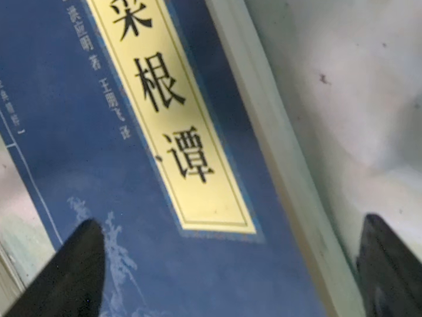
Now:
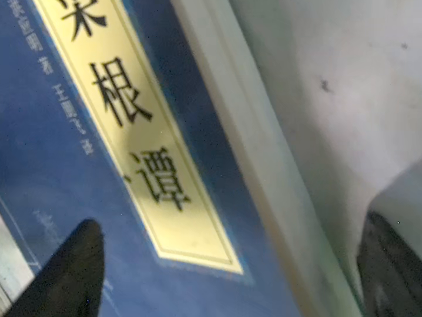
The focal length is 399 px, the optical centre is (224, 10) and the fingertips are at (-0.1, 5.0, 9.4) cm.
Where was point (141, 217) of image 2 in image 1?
[168, 193]
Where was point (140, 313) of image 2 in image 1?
[162, 289]
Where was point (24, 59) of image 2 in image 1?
[75, 58]
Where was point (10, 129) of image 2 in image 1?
[54, 121]
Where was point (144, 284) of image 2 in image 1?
[167, 258]
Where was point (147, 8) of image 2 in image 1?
[188, 12]
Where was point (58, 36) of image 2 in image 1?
[108, 37]
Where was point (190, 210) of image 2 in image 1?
[213, 180]
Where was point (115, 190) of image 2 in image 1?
[147, 171]
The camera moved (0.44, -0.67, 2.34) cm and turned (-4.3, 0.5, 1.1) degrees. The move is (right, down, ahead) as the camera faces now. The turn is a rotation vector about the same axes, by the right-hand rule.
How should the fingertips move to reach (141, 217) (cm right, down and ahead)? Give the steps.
In image 1: (168, 193)
Lens distortion: small
With the camera's turn undone = (168, 193) rotated by (4.3, -0.5, -1.1) degrees = (169, 159)
Disparity in y = 159 - 217 = -58 px
Pixels from centre = 159 - 10 = 149 px
Depth = (focal length * move down - pixels from centre * move ahead) / disparity = (399 * (-0.67) - 149 * 2.34) / (-58) = (-267.33 - 348.66) / (-58) = -615.99 / (-58) = 10.6 cm
Right of the camera ~ -2.2 cm
Down from the camera ~ 5.1 cm
From the fingertips = (right, down, depth) - fingertips = (-2.2, 5.1, 10.6) - (-0.1, 5.0, 9.4) = (-2.1, 0.1, 1.2) cm
If I closed now, would that point be between the fingertips? maybe
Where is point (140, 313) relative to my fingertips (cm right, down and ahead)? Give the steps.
In image 1: (162, 289)
Lens distortion: small
With the camera's turn undone = (162, 289) rotated by (4.3, -0.5, -1.1) degrees = (166, 248)
Disparity in y = 248 - 313 = -65 px
Pixels from centre = 248 - 10 = 238 px
Depth = (focal length * move down - pixels from centre * move ahead) / disparity = (399 * (-0.67) - 238 * 2.34) / (-65) = (-267.33 - 556.92) / (-65) = -824.25 / (-65) = 12.7 cm
Right of the camera ~ -2.7 cm
Down from the camera ~ 9.0 cm
From the fingertips = (right, down, depth) - fingertips = (-2.7, 9.0, 12.7) - (-0.1, 5.0, 9.4) = (-2.6, 4.0, 3.3) cm
If I closed now, would that point be between the fingertips? no
